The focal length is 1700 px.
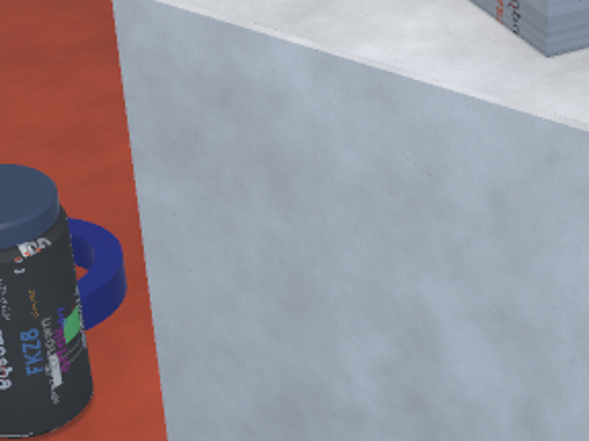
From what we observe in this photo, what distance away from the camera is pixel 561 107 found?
0.66 meters

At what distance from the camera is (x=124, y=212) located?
1.18 metres

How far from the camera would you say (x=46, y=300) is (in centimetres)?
92.9

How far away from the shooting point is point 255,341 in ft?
2.69

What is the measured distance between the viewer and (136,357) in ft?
3.38

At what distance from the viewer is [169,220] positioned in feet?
2.69

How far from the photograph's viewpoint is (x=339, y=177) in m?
0.73
